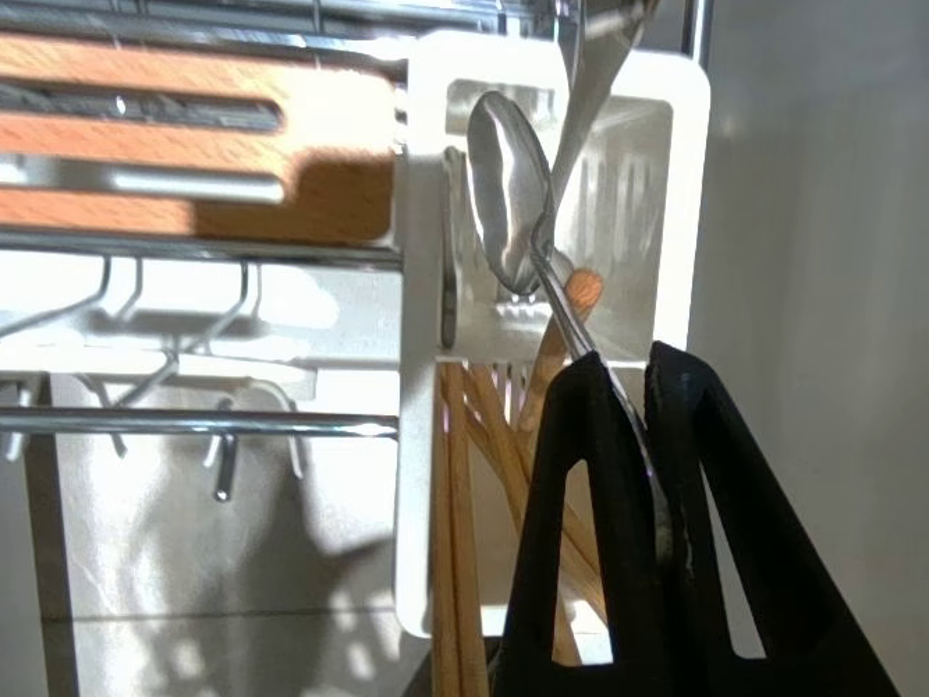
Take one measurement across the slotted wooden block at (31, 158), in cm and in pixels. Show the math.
True size ≈ 4.2 cm
Opposite edges: (25, 227), (42, 38)
Apparent size = √((42 - 25)² + (227 - 38)²) = 190 px
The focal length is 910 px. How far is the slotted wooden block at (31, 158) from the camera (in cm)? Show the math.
Distance from the camera = focal length × true size / apparent size = 910 × 4.2 / 190 = 20.1 cm
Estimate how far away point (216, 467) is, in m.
0.809
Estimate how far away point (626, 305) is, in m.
0.260
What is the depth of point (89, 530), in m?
0.797
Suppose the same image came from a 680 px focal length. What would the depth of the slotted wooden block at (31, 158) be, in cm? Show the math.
Distance from the camera = focal length × true size / apparent size = 680 × 4.2 / 190 = 15.0 cm
